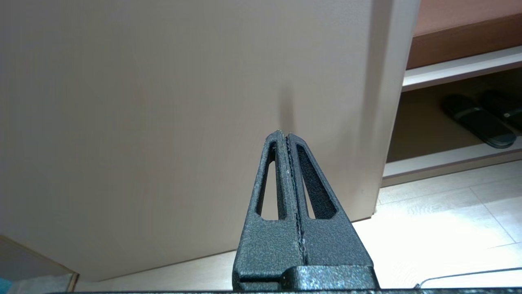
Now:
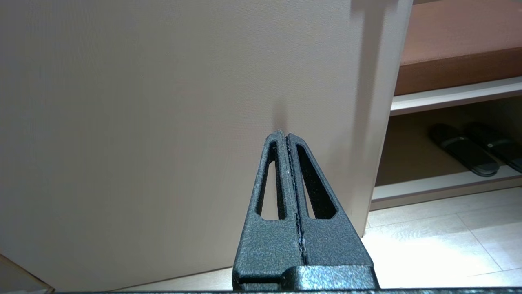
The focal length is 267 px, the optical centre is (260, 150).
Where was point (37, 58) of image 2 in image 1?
[31, 58]
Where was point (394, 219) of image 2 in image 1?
[405, 195]
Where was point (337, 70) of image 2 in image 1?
[345, 49]
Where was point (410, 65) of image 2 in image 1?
[423, 35]
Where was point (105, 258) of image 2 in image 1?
[123, 245]
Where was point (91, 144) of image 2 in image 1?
[96, 140]
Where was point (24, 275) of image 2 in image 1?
[49, 263]
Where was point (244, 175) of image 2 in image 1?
[252, 162]
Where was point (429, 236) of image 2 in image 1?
[441, 211]
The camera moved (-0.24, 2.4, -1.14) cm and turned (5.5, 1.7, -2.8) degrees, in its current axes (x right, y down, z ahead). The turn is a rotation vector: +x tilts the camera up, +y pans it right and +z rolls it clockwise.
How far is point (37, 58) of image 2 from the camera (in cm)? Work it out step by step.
Same point in image 1: (31, 58)
Lens distortion: small
With the camera's turn undone = (31, 58) rotated by (-5.5, -1.7, 2.8) degrees = (28, 73)
Disparity in y = 73 - 58 = 15 px
Pixels from centre = 73 - 150 = -77 px
Depth = (focal length * move down - pixels from centre * move ahead) / disparity = (267 * 2.4 - (-77) * (-1.14)) / 15 = (640.8 - 87.78) / 15 = 553.02 / 15 = 36.9 cm
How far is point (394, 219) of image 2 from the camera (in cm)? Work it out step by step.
Same point in image 1: (405, 195)
Lens distortion: small
With the camera's turn undone = (405, 195) rotated by (-5.5, -1.7, 2.8) degrees = (395, 228)
Disparity in y = 228 - 219 = 9 px, too small to triangulate
Estimated depth ≈ 85.9 cm
